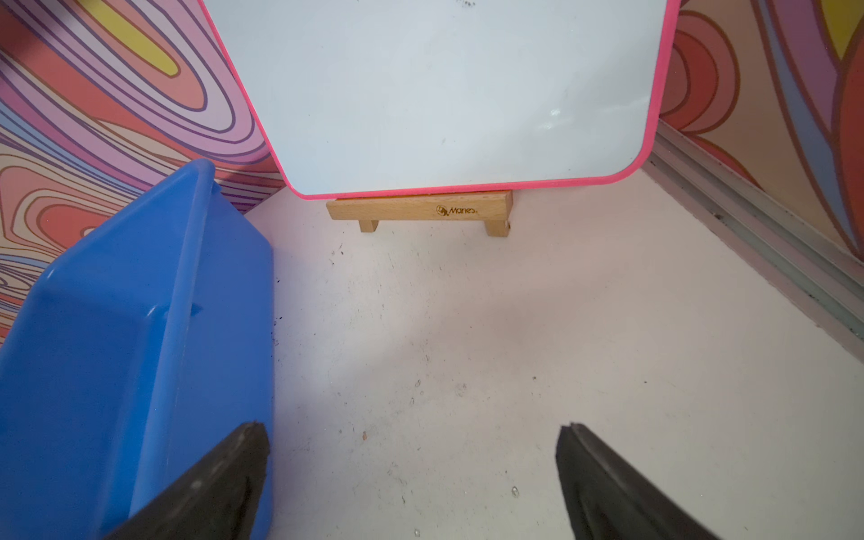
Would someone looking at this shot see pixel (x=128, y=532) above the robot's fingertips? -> No
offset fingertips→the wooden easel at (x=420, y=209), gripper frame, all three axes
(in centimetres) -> Left by 0.1 cm, up by 0.8 cm and forward by 21.4 cm
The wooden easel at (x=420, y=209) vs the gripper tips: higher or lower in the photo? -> Higher
